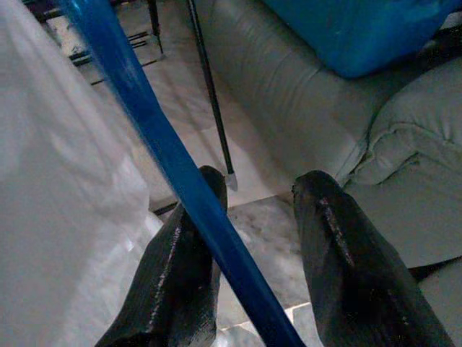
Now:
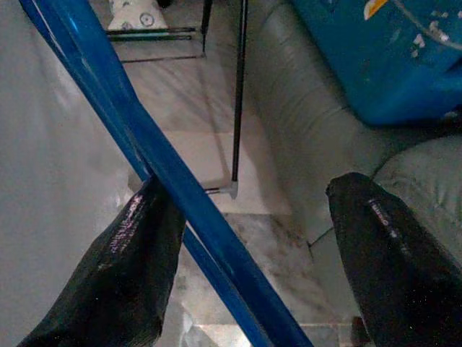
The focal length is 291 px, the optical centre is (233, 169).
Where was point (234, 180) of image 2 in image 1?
[231, 172]
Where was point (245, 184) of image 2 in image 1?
[242, 173]
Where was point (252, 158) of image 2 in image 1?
[242, 146]
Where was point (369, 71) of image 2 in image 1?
[335, 23]
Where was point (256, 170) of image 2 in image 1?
[249, 156]
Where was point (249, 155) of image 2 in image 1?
[238, 144]
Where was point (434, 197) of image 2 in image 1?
[440, 134]
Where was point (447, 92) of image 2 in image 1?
[422, 22]
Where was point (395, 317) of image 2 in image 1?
on the gripper
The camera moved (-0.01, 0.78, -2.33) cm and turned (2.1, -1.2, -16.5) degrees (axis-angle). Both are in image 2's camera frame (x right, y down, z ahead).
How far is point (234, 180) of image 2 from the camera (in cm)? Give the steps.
In image 1: (231, 172)
Lens distortion: small
Corrected for the turn = (231, 172) rotated by (-2.1, 1.2, 16.5) degrees = (235, 183)
Disparity in y = 183 - 180 = 3 px, too small to triangulate
Depth by eye ≈ 83.4 cm
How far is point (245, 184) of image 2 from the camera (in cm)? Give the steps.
In image 1: (242, 173)
Lens distortion: small
Corrected for the turn = (242, 173) rotated by (-2.1, 1.2, 16.5) degrees = (245, 187)
Disparity in y = 187 - 184 = 3 px, too small to triangulate
Depth by eye ≈ 88.0 cm
